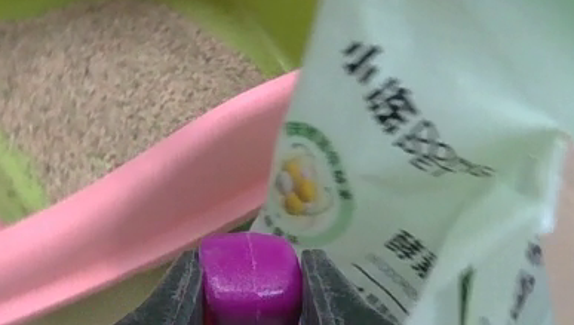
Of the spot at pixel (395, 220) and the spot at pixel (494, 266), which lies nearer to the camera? The spot at pixel (494, 266) is closer.
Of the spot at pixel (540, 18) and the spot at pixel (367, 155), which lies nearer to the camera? The spot at pixel (540, 18) is closer.
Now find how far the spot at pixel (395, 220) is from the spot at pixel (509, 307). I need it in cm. Close to 5 cm.
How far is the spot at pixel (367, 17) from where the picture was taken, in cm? Maybe 22 cm.
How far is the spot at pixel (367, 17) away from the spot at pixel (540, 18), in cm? 5 cm
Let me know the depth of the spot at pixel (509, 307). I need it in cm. The depth is 20 cm.
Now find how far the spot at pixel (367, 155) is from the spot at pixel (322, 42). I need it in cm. Best guess: 4 cm.
